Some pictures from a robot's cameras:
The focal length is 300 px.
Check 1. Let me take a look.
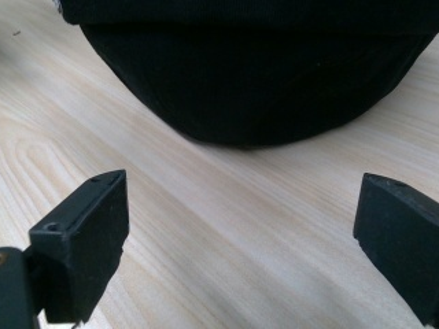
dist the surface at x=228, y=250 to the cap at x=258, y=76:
7.6 cm
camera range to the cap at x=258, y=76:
12.3 cm
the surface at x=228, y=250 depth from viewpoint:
13.3 cm
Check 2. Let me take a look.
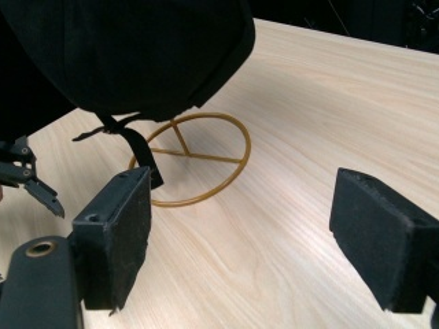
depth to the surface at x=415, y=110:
32.8 cm
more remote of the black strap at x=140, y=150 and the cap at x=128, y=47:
the black strap
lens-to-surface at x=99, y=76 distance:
20.9 cm
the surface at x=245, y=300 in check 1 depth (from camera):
11.9 cm
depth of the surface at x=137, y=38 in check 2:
19.9 cm
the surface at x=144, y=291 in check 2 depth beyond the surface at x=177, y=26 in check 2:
6.2 cm
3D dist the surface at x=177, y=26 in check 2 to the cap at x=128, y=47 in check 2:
3.6 cm
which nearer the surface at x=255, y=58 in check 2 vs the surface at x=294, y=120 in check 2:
the surface at x=294, y=120 in check 2
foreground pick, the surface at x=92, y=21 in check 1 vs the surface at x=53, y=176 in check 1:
the surface at x=92, y=21 in check 1
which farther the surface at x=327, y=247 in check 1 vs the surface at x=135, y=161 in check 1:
the surface at x=135, y=161 in check 1
